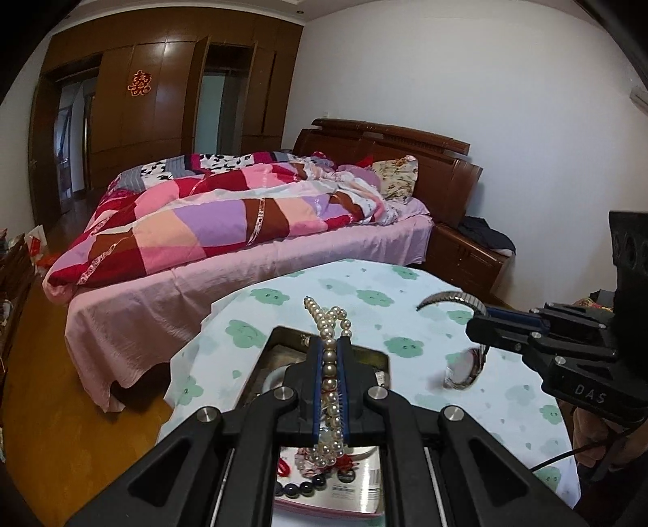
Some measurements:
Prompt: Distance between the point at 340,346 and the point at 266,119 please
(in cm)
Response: 355.6 cm

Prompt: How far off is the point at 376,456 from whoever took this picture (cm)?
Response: 21.1 cm

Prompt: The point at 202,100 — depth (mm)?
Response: 2634 mm

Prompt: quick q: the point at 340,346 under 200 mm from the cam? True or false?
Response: true

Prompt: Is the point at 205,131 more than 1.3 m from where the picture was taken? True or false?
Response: true

